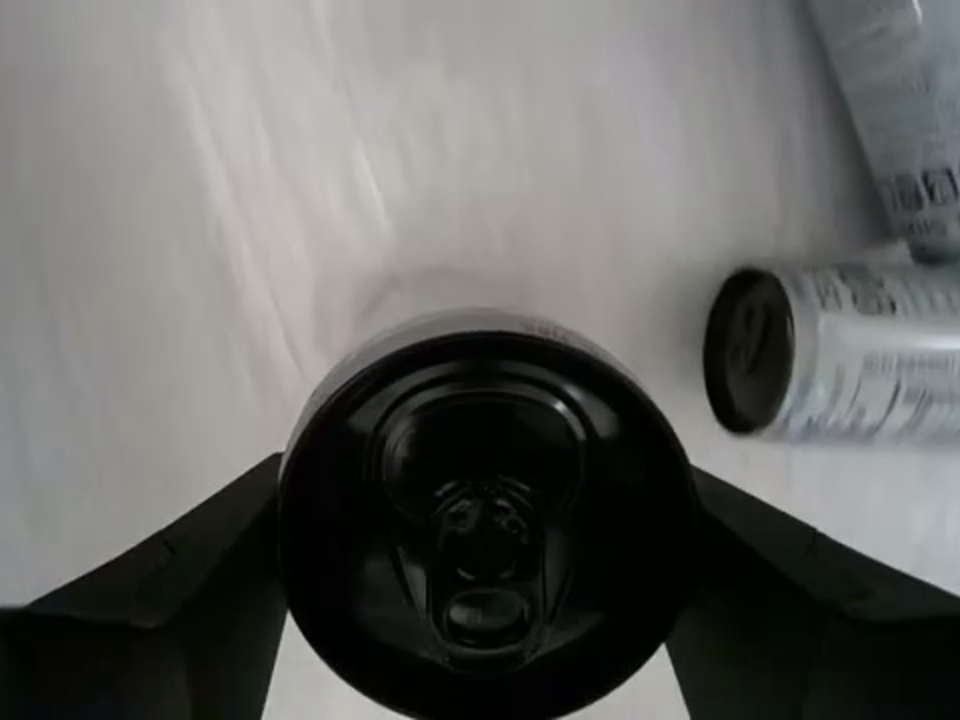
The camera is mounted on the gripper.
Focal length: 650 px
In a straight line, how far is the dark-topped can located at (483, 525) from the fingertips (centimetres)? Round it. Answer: 3 centimeters
